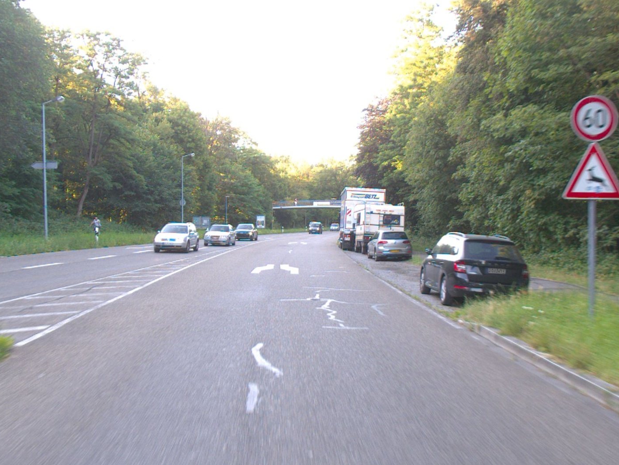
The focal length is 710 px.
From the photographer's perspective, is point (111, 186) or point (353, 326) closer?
point (353, 326)

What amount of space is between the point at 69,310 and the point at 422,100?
1470 inches

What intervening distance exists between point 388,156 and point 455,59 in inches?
990

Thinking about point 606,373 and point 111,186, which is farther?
point 111,186

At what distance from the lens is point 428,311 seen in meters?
13.0

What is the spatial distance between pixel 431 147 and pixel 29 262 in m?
22.5

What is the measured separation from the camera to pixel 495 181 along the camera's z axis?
103 feet

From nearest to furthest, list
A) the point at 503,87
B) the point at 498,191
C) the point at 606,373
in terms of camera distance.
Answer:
the point at 606,373 < the point at 503,87 < the point at 498,191

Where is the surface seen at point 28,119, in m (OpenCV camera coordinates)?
(-16.44, -6.26, 41.15)

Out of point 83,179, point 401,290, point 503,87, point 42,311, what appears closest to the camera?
point 42,311

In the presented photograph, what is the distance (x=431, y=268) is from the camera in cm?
1649

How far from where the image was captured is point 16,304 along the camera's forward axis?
13005 millimetres

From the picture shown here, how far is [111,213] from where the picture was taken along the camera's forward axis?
222 feet

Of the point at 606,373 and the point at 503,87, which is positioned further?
the point at 503,87

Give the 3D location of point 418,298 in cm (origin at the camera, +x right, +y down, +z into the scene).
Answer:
(237, 136, 1557)

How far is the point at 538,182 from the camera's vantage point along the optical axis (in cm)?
2556

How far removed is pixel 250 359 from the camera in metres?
8.15

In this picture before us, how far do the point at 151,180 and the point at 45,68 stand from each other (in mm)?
31431

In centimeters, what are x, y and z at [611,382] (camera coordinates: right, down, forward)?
(278, 132, 665)

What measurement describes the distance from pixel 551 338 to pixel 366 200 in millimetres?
31805

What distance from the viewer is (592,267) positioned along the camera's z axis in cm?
2162

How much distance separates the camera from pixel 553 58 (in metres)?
23.5

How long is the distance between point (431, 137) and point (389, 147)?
16538 millimetres
